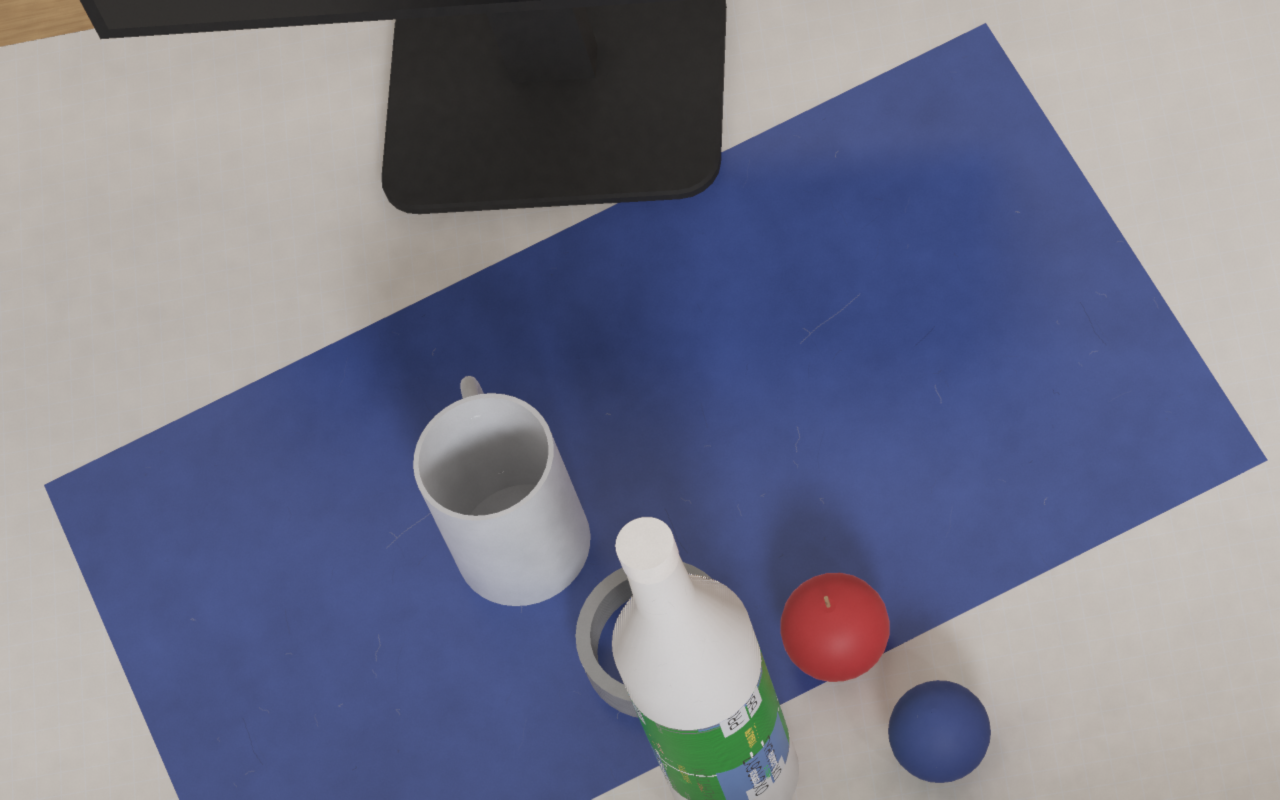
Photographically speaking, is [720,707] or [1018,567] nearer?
[720,707]

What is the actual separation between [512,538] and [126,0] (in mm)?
443

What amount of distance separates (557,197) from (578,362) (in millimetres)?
117

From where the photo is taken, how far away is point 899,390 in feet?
7.486

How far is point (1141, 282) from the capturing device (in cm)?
228.8

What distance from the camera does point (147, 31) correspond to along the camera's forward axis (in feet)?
7.795

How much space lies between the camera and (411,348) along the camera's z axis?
7.734ft

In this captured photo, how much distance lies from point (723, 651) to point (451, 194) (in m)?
0.509

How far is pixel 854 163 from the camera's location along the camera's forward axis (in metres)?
2.365

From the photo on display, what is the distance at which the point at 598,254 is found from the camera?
2.366 m

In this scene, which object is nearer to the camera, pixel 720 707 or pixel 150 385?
pixel 720 707

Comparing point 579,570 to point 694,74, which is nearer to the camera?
point 579,570

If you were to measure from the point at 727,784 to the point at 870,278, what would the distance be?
0.378 m

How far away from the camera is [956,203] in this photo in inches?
92.05

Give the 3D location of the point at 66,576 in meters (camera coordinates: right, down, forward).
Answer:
(-0.354, 0.109, 2.322)

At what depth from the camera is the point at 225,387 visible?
7.769 ft

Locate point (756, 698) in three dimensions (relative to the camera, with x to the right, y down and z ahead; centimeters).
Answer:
(6.3, 16.2, 204.6)
